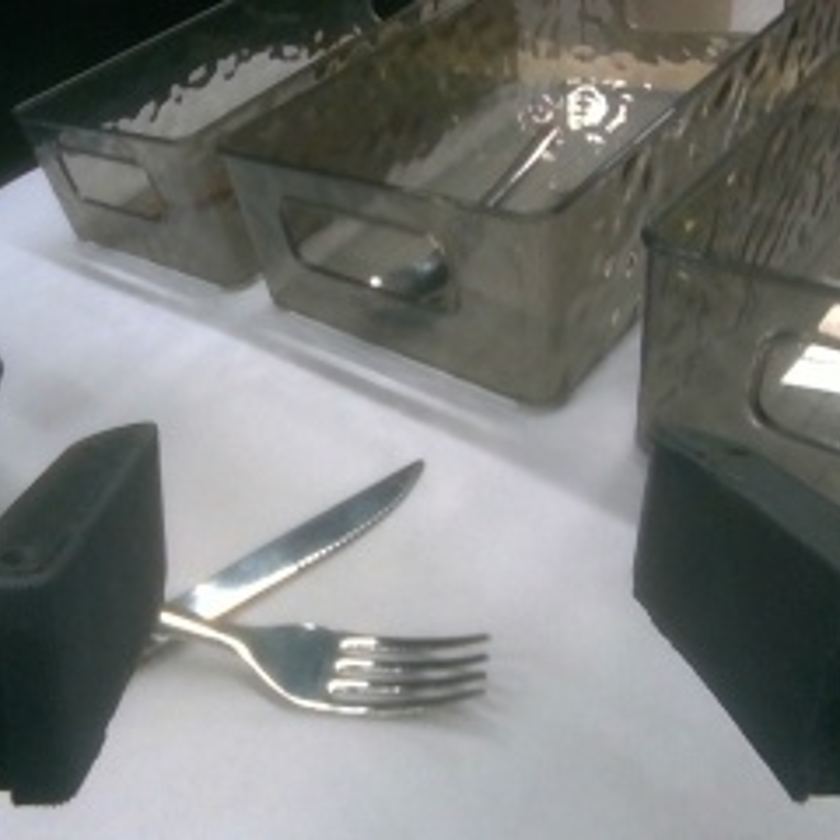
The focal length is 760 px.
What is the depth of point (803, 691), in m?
0.072
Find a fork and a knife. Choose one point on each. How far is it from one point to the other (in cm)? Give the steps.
Fork: at (334, 673), depth: about 20.9 cm
Knife: at (309, 544), depth: about 24.1 cm
Offset in the image plane: about 3.1 cm
Depth offset = 24.1 - 20.9 = 3.2 cm
Total distance = sqrt(offset in the image plane^2 + depth offset^2) = sqrt(3.1^2 + 3.2^2) = 4.5 cm
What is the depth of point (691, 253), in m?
0.183
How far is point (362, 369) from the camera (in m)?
0.303
